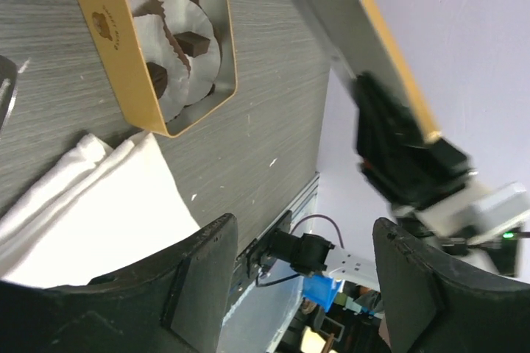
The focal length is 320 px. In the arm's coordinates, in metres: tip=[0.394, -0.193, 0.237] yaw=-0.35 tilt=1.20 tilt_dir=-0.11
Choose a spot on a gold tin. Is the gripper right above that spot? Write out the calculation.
Gold tin: pixel (130, 73)
Spot straight below the gripper: (7, 131)
Offset right in the picture ≈ 0.081 m
Offset up in the picture ≈ 0.017 m
Picture right, in the arm's axes = (cos(yaw), sin(yaw)) = (cos(-0.35), sin(-0.35)) = (0.939, -0.343)
Picture up, in the arm's axes = (-sin(yaw), cos(yaw)) = (0.343, 0.939)
Move = offset right × picture right + offset up × picture up = 0.081 × (0.939, -0.343) + 0.017 × (0.343, 0.939) = (0.082, -0.012) m
Target = tip + move = (0.394, -0.193) + (0.082, -0.012) = (0.476, -0.205) m
Length of the move = √(0.082² + (-0.012)²) = 0.083 m
Lined up (within 0.02 m)? 0.083 ≥ 0.02, so no
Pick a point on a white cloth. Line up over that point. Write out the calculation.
White cloth: pixel (93, 213)
Spot straight below the gripper: (7, 131)
Offset right in the picture ≈ 0.012 m
Offset up in the picture ≈ -0.083 m
Picture right, in the arm's axes = (cos(yaw), sin(yaw)) = (cos(-0.35), sin(-0.35)) = (0.939, -0.343)
Picture up, in the arm's axes = (-sin(yaw), cos(yaw)) = (0.343, 0.939)
Move = offset right × picture right + offset up × picture up = 0.012 × (0.939, -0.343) + (-0.083) × (0.343, 0.939) = (-0.017, -0.082) m
Target = tip + move = (0.394, -0.193) + (-0.017, -0.082) = (0.377, -0.275) m
Length of the move = √((-0.017)² + (-0.082)²) = 0.084 m
Already lined up (within 0.02 m)? 0.084 ≥ 0.02, so no
